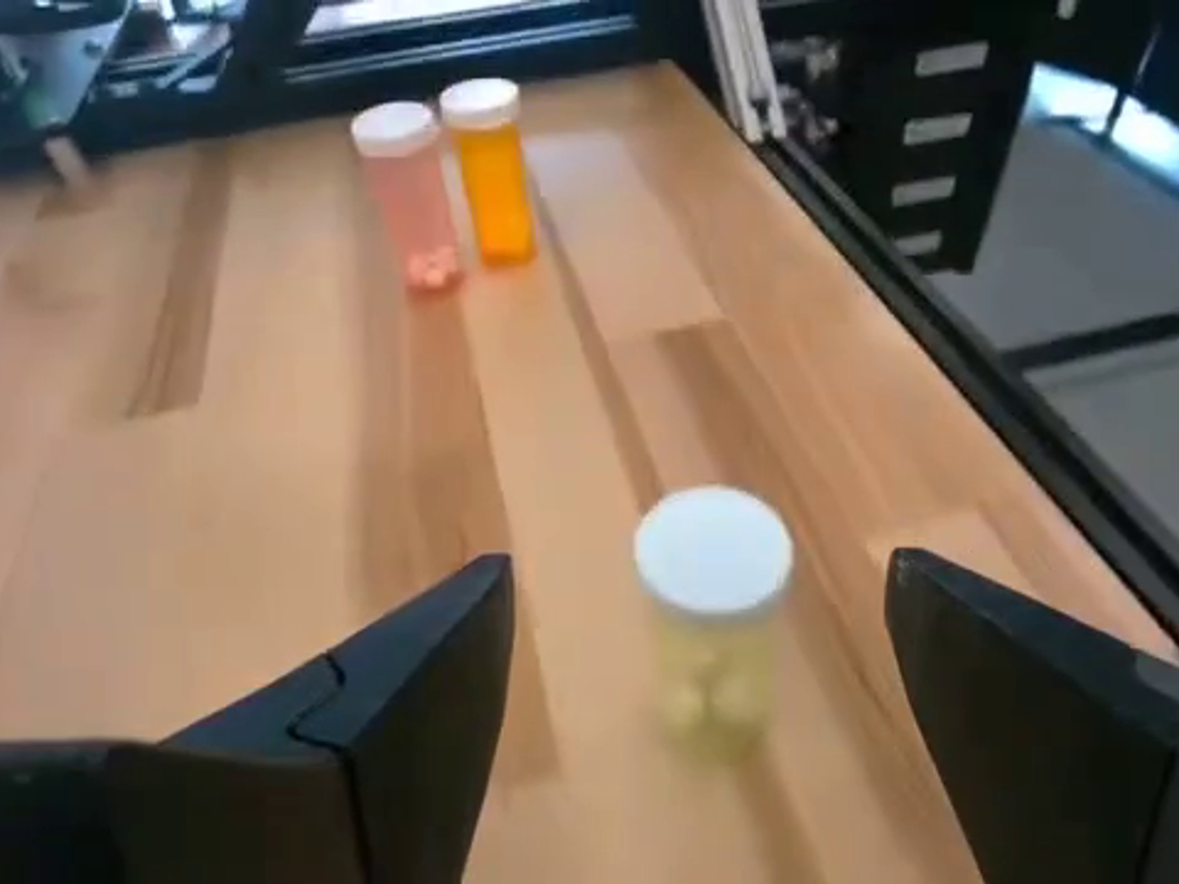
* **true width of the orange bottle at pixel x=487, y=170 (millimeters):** 22
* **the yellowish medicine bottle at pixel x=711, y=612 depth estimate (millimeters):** 123
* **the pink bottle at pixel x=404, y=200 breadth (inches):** 0.9
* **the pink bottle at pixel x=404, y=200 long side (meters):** 0.063
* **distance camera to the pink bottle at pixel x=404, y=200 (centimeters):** 27.2
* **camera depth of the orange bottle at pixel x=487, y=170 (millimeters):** 277
